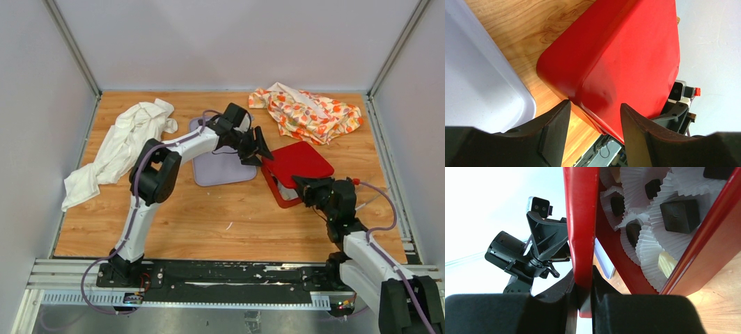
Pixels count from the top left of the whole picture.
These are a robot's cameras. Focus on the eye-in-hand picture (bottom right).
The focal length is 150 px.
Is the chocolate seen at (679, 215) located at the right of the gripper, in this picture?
Yes
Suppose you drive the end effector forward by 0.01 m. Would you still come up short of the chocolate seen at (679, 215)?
Yes
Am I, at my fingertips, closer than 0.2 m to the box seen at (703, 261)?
Yes
